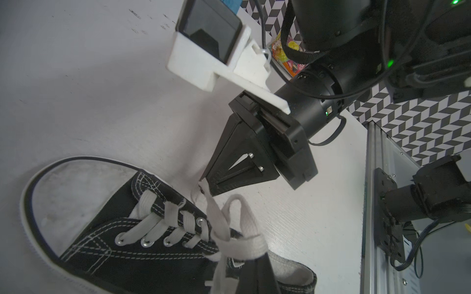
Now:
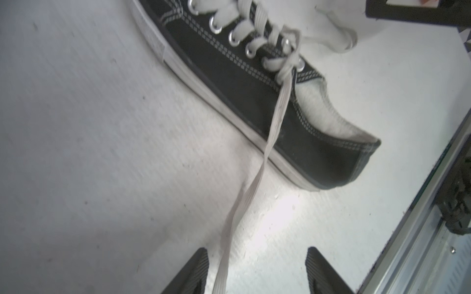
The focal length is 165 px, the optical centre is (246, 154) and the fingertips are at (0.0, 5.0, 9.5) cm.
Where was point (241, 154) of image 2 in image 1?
out of view
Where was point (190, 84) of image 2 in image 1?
out of view
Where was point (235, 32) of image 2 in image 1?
[169, 238]
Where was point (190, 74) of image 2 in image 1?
out of view
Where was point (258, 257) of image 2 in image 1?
out of view
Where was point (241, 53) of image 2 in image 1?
[179, 249]
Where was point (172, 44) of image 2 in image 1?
[104, 287]
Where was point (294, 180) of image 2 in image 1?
out of view
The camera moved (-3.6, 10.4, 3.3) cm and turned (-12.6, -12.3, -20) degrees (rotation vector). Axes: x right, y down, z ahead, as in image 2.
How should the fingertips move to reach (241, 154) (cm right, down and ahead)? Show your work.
In image 1: out of view, so can't triangulate
Estimated depth ≈ 15.9 cm
Right of the camera = (x - centre x) × depth / focal length = (241 - 246) × 15.9 / 165 = -0.5 cm
Down from the camera = (y - centre y) × depth / focal length = (154 - 154) × 15.9 / 165 = 0.0 cm
From the fingertips = (right, down, depth) - fingertips = (-0.5, 0.0, 15.9) - (0.0, 5.0, 9.5) = (-0.5, -5.0, 6.4) cm
If I closed now, would that point be between the fingertips? no
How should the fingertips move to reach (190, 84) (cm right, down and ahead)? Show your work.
In image 1: out of view, so can't triangulate
Estimated depth ≈ 13.4 cm
Right of the camera ≈ -4.6 cm
Down from the camera ≈ -5.4 cm
From the fingertips = (right, down, depth) - fingertips = (-4.6, -5.4, 13.4) - (0.0, 5.0, 9.5) = (-4.6, -10.4, 3.9) cm
If I closed now, would that point be between the fingertips? no
